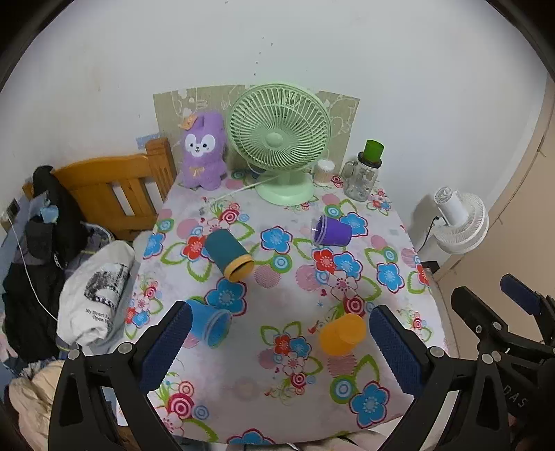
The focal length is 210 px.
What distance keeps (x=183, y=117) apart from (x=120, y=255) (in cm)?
49.1

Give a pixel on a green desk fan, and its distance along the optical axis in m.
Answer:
[279, 138], 0.382 m

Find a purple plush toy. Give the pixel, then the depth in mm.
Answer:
(202, 149), 515 mm

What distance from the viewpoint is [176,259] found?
1.465 feet

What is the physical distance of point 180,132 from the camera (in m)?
0.54

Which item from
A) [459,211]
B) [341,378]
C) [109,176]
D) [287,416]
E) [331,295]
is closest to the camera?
[287,416]

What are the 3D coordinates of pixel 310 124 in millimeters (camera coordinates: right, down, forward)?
(59, -221, 355)

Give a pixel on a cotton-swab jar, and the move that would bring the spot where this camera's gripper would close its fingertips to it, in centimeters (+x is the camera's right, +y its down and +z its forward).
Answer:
(324,172), offset (13.7, -24.3, 48.5)

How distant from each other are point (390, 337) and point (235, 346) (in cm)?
32.9

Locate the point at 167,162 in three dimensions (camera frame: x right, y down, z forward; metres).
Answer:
(-0.350, -0.246, 0.568)

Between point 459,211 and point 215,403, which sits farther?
point 459,211

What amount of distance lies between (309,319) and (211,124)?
0.54 metres

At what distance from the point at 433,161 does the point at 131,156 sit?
1116 mm

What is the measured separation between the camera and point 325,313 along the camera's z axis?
1.310 ft

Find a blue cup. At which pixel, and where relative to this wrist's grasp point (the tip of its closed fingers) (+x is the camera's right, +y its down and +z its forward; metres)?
(209, 322), offset (-0.107, 0.090, 0.169)

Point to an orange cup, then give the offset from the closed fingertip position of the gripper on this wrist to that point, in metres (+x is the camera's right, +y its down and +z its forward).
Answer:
[342,334], offset (0.097, 0.108, 0.165)

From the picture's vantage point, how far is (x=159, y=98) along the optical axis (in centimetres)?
43.9

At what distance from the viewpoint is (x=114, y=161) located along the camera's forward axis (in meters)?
0.52

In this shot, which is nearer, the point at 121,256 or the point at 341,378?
the point at 341,378

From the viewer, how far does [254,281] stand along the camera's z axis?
43.3 centimetres

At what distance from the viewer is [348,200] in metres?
0.62

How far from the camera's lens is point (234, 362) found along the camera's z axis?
0.33 metres

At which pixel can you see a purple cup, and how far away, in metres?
[331, 231], 0.458 metres
